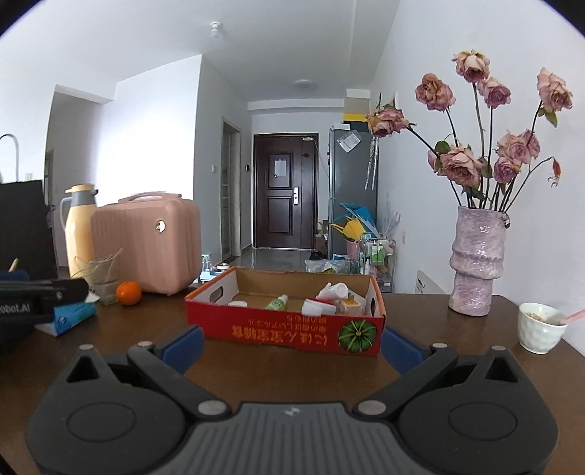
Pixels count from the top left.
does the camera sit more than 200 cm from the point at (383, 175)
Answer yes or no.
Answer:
Yes
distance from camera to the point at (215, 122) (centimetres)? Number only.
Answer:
299.8
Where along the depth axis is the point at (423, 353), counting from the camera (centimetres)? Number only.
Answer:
9.1
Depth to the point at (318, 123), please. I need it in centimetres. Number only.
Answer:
426.0
